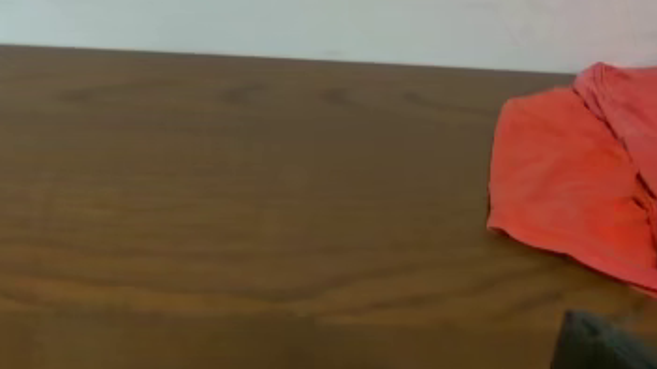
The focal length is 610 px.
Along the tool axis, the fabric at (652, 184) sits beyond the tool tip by 30.7 centimetres.
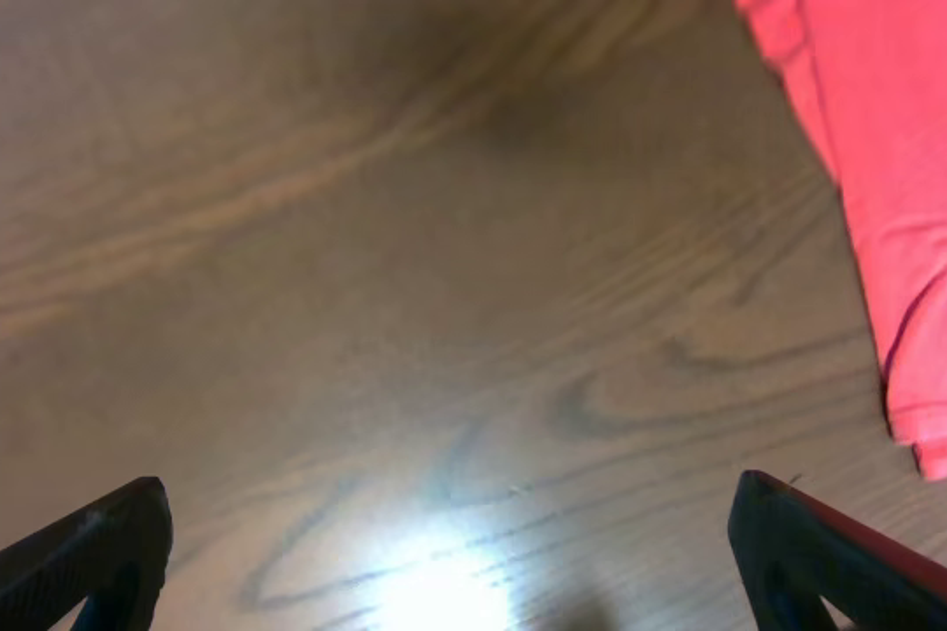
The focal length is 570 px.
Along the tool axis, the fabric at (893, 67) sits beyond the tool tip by 30.4 centimetres.
